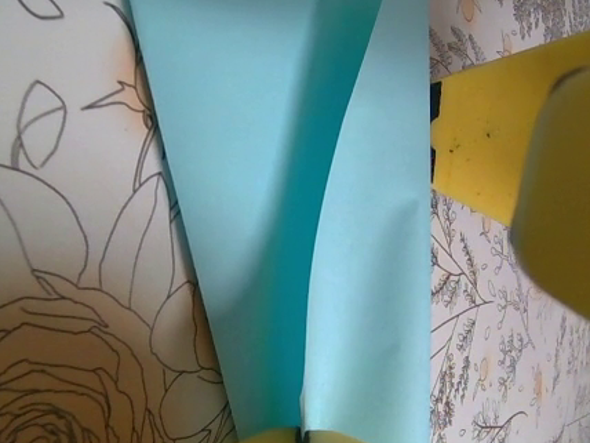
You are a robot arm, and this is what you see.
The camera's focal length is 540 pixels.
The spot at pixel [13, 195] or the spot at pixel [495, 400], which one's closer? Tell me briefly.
That would be the spot at pixel [13, 195].

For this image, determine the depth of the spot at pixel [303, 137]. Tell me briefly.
Close to 10 cm.

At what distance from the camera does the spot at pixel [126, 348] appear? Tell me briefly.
Its depth is about 7 cm.

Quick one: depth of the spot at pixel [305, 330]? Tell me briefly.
The spot at pixel [305, 330] sits about 10 cm away.

